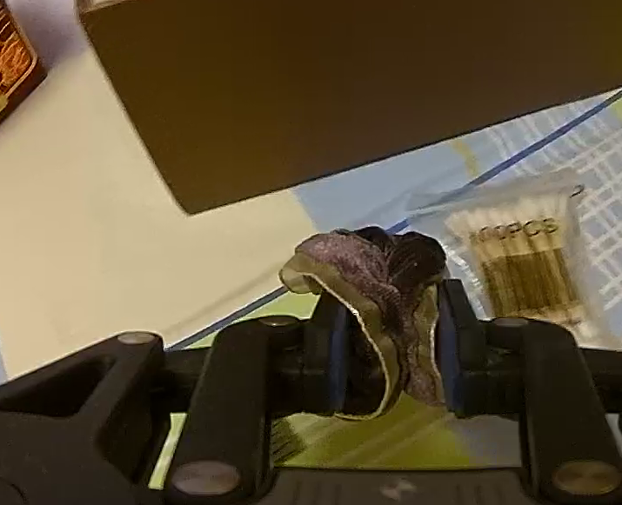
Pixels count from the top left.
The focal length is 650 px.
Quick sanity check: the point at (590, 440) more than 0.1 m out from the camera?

No.

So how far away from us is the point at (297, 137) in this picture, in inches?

9.6 in.

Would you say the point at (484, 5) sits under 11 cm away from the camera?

No.

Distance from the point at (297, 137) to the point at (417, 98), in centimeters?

4.8 cm.

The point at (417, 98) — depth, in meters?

0.240 m.

